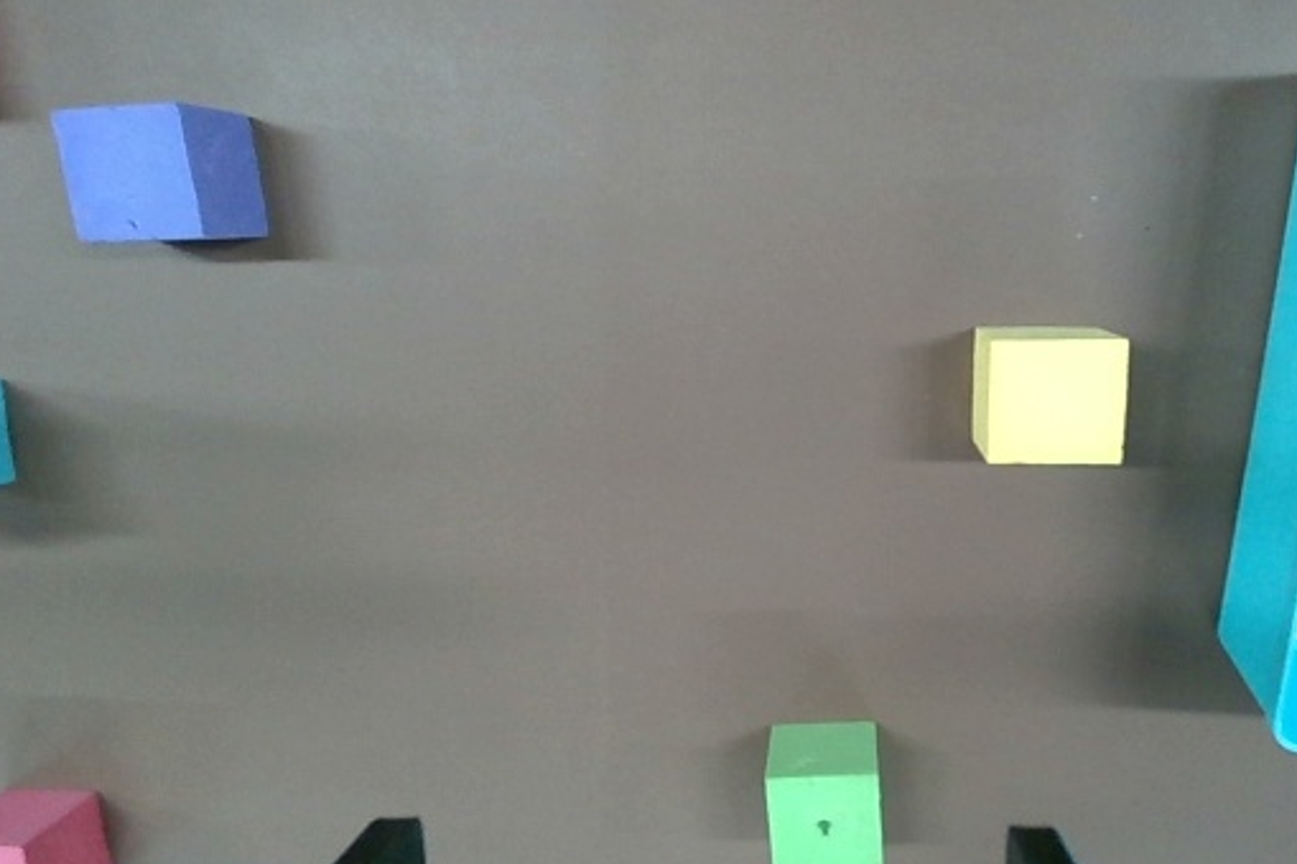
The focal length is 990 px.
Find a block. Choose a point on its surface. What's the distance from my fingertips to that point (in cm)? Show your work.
Where the fingertips would meet: pixel (723, 847), depth ≈ 16.4 cm
Block: pixel (156, 172), depth ≈ 45.8 cm
Forward = object depth - fingertip depth = 45.8 - 16.4 = 29.4 cm
Right of the fingertips ≈ -28.5 cm
Down from the fingertips ≈ -20.8 cm
Straight-line distance = √(forward² + right² + down²) = √(29.4² + (-28.5)² + (-20.8)²) = 45.9 cm
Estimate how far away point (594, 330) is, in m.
0.529
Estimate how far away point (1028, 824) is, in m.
0.589
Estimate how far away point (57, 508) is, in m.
0.572
